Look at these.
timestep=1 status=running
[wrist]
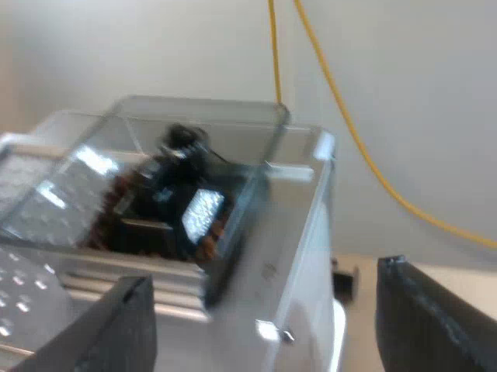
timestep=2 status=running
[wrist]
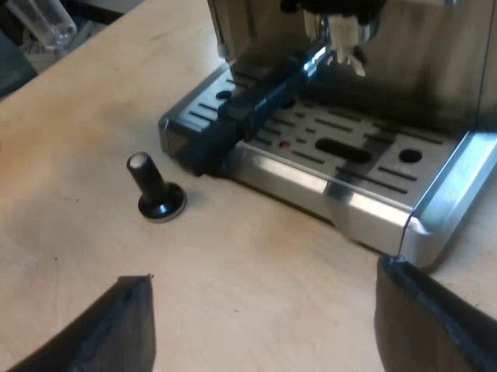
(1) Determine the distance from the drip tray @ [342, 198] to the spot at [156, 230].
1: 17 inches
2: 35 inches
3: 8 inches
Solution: 3
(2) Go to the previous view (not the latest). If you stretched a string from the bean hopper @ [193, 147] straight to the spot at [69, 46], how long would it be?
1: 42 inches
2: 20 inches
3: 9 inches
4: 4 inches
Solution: 1
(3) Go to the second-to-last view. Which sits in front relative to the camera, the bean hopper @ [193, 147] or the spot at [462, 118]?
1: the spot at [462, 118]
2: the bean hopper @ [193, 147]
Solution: 2
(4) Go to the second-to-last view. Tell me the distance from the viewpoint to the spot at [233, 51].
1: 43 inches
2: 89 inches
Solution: 1
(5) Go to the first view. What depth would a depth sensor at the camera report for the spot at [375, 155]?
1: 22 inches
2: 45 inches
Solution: 2
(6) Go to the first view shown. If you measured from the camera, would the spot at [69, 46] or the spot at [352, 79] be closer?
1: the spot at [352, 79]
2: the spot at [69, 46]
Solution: 1
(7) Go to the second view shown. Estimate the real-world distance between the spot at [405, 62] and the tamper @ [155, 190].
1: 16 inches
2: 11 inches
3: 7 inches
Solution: 2
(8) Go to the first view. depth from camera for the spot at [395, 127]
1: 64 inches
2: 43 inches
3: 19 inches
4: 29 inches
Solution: 2
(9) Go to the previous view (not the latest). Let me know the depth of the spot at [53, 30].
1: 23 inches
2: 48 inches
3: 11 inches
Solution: 2
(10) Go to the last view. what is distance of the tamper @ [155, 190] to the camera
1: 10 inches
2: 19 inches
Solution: 2
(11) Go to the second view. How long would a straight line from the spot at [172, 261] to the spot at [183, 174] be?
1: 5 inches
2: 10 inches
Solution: 1
